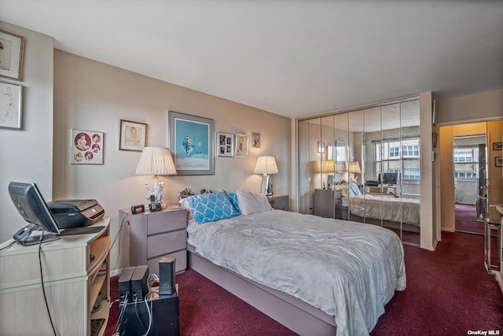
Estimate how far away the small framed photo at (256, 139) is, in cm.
450.4
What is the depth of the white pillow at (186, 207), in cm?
290.4
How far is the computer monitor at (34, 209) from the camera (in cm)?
121.3
